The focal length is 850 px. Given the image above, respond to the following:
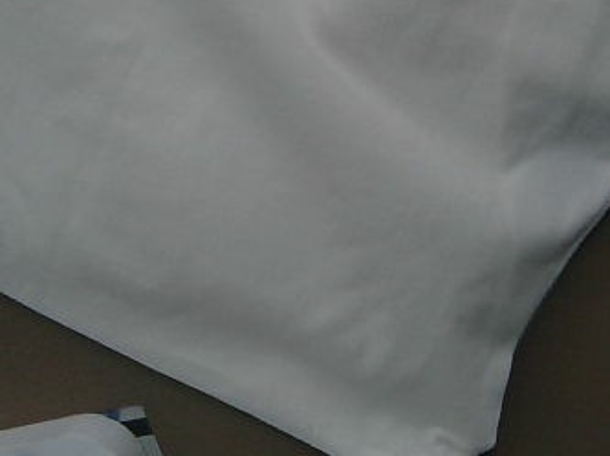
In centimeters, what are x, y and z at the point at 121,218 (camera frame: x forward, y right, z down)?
(26.3, -5.7, -0.3)

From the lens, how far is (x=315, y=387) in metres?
0.273

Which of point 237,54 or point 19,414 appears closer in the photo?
point 237,54

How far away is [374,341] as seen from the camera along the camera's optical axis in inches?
10.27

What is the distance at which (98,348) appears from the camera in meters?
0.290

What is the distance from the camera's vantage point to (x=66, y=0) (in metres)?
0.249

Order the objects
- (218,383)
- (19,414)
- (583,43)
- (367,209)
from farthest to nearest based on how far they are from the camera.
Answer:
(19,414), (218,383), (367,209), (583,43)

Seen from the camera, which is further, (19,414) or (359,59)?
(19,414)

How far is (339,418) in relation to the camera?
27.5cm

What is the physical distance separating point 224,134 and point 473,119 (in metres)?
0.073

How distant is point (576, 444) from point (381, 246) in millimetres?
92

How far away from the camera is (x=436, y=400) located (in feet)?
0.881

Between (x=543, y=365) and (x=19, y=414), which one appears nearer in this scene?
(x=543, y=365)

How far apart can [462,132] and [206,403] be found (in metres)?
0.126

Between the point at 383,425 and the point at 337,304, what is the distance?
45 millimetres

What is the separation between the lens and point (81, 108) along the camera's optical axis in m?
0.258

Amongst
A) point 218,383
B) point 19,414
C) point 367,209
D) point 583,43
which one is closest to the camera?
point 583,43

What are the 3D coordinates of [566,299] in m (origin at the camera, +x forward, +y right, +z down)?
(0.259, 0.079, 0.021)

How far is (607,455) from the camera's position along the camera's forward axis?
0.274 meters

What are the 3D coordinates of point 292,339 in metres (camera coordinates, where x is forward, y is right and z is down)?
(0.268, -0.004, 0.035)

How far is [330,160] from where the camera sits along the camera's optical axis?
9.78 inches

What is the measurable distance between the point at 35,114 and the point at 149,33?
4.6 centimetres

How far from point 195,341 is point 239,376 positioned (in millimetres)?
18
